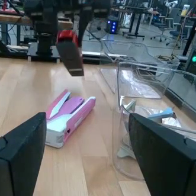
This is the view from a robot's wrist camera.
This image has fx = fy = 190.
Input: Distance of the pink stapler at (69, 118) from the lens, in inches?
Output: about 13 inches
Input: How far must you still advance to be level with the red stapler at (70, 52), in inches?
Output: about 13 inches
